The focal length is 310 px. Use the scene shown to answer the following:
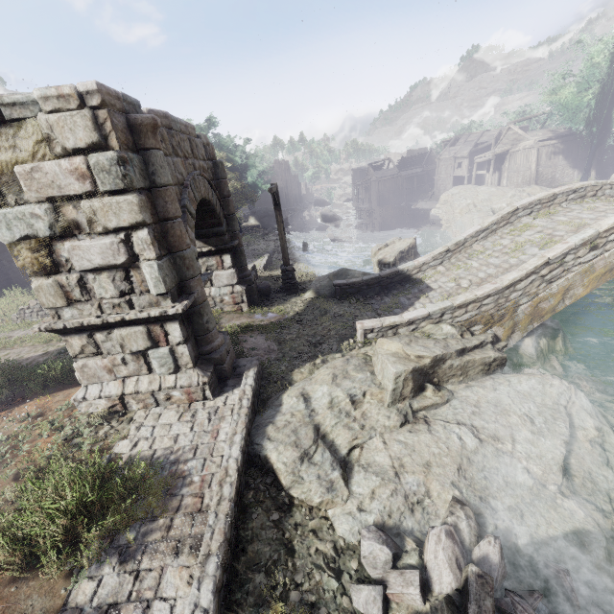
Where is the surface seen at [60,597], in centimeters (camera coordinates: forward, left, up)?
(384, 308, -363)

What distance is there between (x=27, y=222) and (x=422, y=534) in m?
8.52

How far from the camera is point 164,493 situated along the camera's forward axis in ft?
16.0

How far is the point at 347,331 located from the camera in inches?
390

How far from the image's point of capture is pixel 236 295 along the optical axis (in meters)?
11.9

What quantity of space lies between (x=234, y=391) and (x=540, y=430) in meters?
6.76

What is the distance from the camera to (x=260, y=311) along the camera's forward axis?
12016 millimetres

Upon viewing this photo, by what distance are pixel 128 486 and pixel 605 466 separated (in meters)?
9.23

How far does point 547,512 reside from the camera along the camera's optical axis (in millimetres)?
5449

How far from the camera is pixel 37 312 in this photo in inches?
528

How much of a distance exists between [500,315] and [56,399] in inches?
481

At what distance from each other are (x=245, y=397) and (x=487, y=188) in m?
40.5

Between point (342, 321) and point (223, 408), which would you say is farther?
point (342, 321)

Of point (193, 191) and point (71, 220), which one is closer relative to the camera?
point (71, 220)

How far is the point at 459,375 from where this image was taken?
25.9 feet

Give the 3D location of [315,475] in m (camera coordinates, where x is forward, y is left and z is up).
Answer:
(5.38, -0.14, -2.95)

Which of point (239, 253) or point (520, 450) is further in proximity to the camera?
point (239, 253)

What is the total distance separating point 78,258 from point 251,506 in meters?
5.34

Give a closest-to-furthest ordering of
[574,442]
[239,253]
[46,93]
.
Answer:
[46,93] → [574,442] → [239,253]

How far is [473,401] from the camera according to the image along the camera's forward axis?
7.33 m

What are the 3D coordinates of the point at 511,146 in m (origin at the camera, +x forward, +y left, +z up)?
(39.44, -26.31, 20.64)

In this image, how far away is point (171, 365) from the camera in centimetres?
671

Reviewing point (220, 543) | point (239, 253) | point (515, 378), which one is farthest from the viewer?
point (239, 253)
